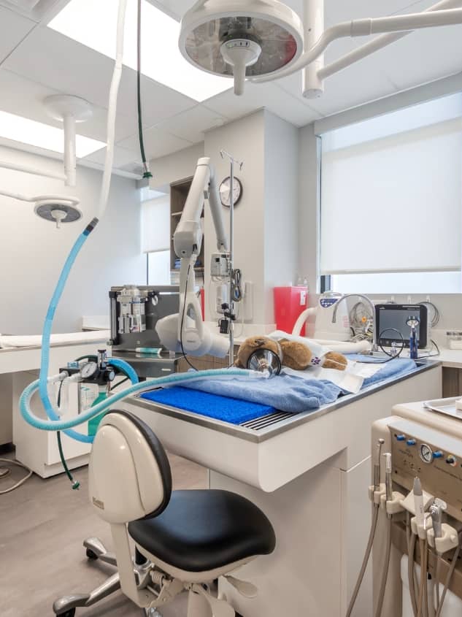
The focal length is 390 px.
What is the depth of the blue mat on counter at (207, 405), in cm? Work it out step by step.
Opposite edges: (147, 392), (263, 417)
Real size ≈ 32.2 cm
Size in pixels = √((263 − 147)² + (417 − 392)²) = 119 px
Depth = focal length × real size ÷ size in pixels = 390 × 32.2 ÷ 119 = 105.5 cm
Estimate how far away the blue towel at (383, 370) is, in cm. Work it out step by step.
Opposite edges: (362, 381), (418, 364)
Real size ≈ 23.9 cm
Size in pixels = √((418 − 362)² + (381 − 364)²) = 59 px
Depth = focal length × real size ÷ size in pixels = 390 × 23.9 ÷ 59 = 158.0 cm
